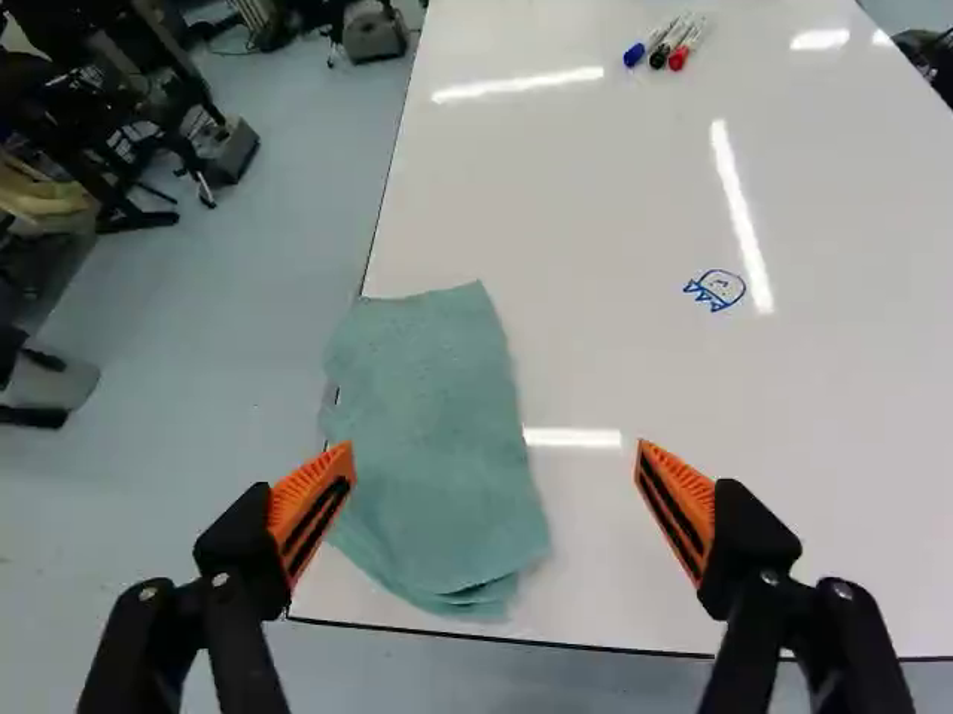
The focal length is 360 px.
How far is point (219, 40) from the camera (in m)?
2.90
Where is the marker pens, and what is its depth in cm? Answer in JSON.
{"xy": [667, 43], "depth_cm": 42.6}
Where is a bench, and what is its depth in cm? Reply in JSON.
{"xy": [596, 177], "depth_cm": 37.3}
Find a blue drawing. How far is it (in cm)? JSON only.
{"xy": [715, 290], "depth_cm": 29.4}
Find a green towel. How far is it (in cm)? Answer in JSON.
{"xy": [431, 446], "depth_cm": 24.9}
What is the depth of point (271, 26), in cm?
251.5
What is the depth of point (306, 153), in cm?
189.3
